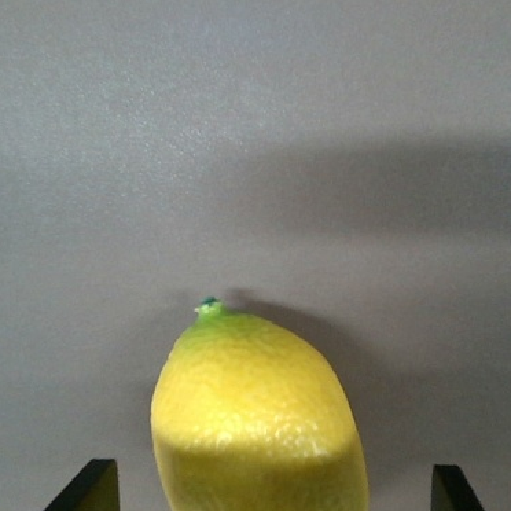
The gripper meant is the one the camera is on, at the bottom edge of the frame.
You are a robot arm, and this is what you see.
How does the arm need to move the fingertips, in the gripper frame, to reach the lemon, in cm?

left 0 cm, then up 2 cm, then back 2 cm

